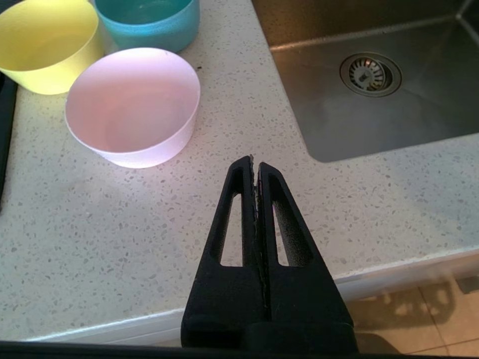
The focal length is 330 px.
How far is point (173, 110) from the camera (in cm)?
31.8
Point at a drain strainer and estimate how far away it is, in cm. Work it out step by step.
Location: (370, 73)
Opposite edges: (340, 75), (400, 75)
Apparent size = 400 - 340 = 60 px
True size ≈ 11.9 cm
Depth = focal length × true size / apparent size = 330 × 11.9 / 60 = 65.5 cm
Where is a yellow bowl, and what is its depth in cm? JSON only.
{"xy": [42, 45], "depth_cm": 37.2}
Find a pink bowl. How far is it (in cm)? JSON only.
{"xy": [135, 92], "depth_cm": 32.4}
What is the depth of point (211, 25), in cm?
39.1
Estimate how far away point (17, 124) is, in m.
0.34
